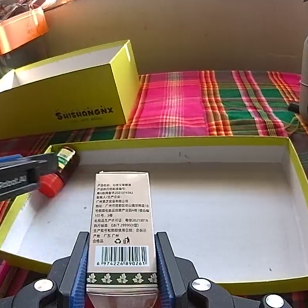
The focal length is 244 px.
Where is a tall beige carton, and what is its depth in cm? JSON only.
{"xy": [121, 220], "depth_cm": 11.5}
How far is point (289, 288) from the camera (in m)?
0.13
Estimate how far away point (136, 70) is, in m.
0.42
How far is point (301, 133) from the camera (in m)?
0.26
